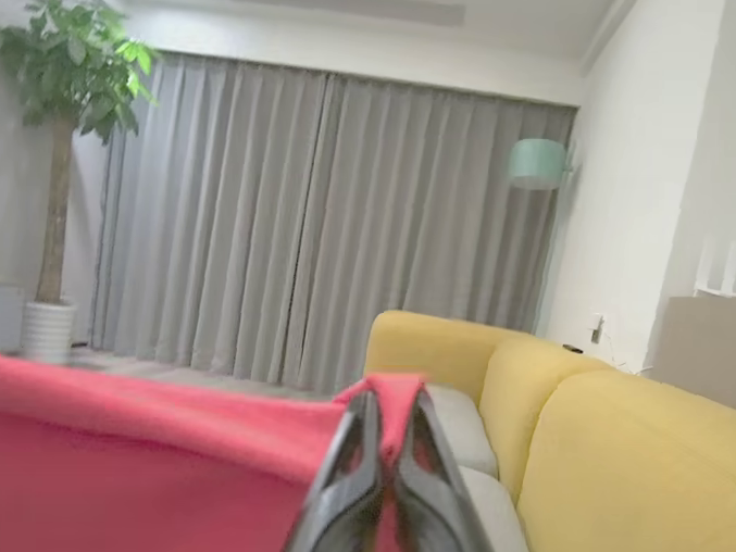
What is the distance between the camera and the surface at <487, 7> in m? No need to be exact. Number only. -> 3.1
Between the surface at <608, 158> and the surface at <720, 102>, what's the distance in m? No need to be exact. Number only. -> 1.0
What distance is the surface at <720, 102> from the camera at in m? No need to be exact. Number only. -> 1.5
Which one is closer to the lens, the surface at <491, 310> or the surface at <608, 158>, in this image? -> surface at <608, 158>
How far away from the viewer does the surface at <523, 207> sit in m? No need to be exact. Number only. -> 3.4
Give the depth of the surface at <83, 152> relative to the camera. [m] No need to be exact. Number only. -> 3.5
